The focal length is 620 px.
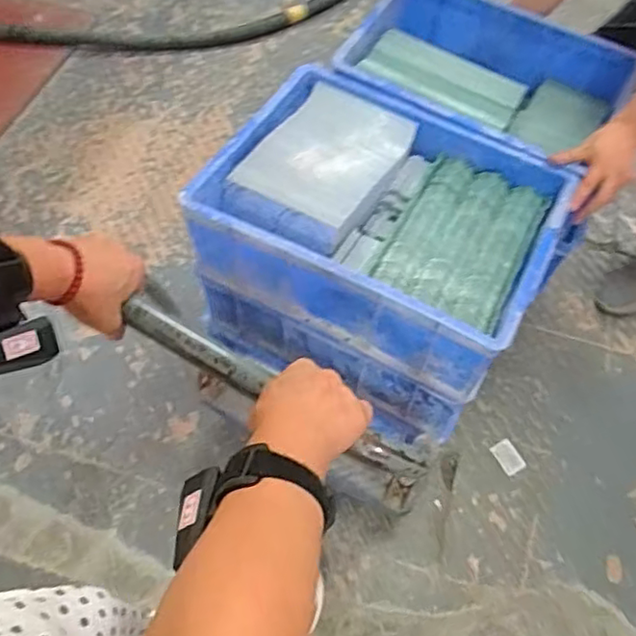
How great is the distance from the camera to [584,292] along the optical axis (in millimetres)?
1512

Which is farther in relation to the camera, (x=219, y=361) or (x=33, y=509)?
(x=33, y=509)

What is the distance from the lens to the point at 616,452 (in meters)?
1.32

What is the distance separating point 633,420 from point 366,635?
73.0 cm

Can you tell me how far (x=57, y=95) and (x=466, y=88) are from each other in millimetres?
1276

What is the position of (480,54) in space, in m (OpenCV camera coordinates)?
(0.318, -0.515, 1.167)

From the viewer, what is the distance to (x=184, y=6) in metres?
2.02

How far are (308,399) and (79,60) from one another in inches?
68.85

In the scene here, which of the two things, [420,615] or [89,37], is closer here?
[420,615]

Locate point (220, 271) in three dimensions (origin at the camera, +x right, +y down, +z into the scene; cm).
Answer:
(-14.4, -7.0, 93.5)

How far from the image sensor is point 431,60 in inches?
42.46

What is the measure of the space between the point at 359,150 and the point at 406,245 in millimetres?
167

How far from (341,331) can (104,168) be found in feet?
3.43

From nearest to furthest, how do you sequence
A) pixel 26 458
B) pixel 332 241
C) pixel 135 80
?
pixel 332 241, pixel 26 458, pixel 135 80

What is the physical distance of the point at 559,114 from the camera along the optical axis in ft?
3.42

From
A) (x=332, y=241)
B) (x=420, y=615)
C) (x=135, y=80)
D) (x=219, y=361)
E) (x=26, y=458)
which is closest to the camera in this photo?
(x=219, y=361)

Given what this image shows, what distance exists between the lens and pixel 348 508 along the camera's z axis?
125.8 centimetres

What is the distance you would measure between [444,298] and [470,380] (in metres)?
0.12

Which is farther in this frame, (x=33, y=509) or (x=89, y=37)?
(x=89, y=37)

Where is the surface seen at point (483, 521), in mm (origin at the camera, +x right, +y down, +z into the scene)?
(334, 409, 1253)

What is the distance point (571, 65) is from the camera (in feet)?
3.60

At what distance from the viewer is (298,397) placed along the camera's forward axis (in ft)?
1.55

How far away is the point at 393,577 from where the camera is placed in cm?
120.1
